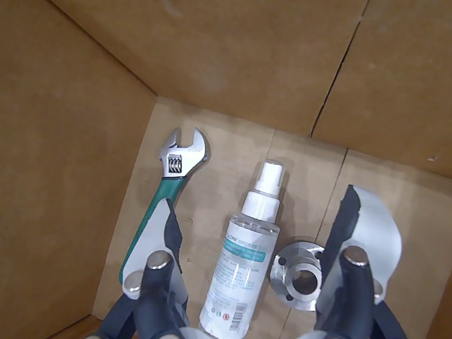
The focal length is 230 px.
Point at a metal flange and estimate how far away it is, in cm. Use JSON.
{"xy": [294, 276], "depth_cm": 16.9}
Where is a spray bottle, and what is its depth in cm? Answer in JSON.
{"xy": [248, 246], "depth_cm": 15.5}
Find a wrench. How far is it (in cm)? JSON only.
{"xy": [179, 162], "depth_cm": 19.0}
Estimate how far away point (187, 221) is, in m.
0.200
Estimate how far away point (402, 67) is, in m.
0.077
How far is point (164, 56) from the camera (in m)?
0.124
